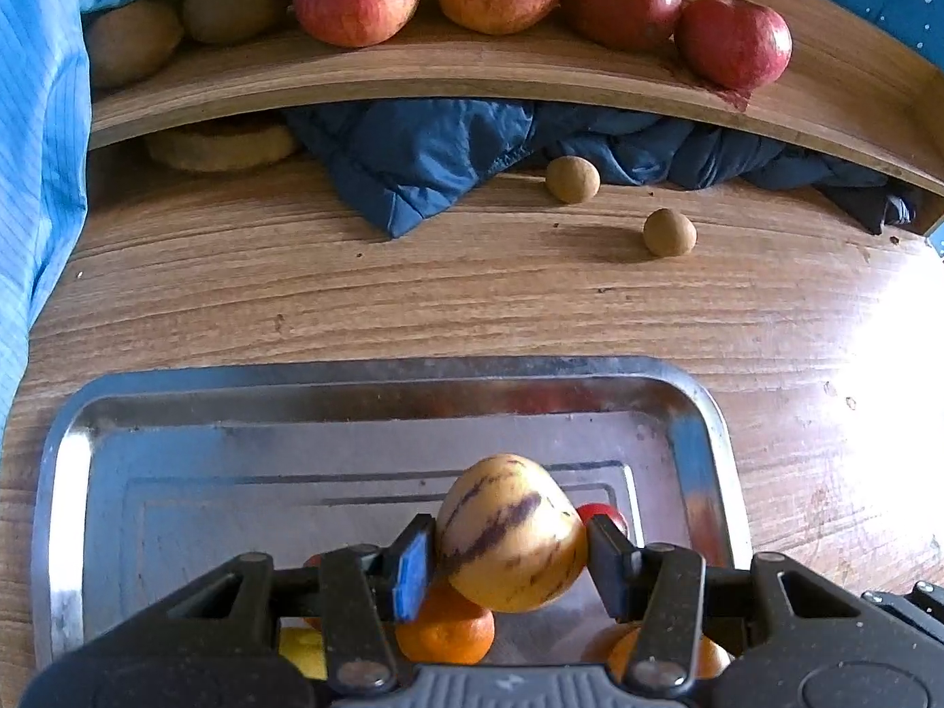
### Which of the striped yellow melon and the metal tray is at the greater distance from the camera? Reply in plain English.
Of the striped yellow melon and the metal tray, the one with the larger depth is the metal tray.

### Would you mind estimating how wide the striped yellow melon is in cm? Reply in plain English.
For the striped yellow melon, the width is 4.2 cm.

